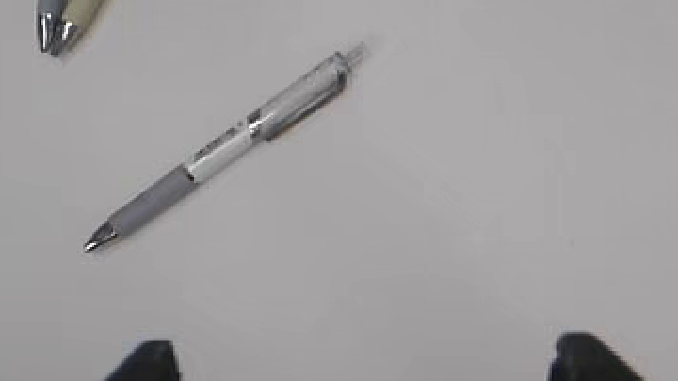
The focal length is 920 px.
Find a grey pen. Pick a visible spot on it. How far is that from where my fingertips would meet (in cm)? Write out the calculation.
Where the fingertips would meet: pixel (358, 363), depth ≈ 12.1 cm
Grey pen: pixel (328, 78), depth ≈ 40.0 cm
Ahead = object depth - fingertip depth = 40.0 - 12.1 = 27.9 cm
Right of the fingertips ≈ -1.5 cm
Down from the fingertips ≈ -6.5 cm
Total distance = √(ahead² + right² + down²) = √(27.9² + (-1.5)² + (-6.5)²) = 28.7 cm
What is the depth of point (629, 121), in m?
0.394
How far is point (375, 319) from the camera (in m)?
0.388
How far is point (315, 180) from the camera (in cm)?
40.1
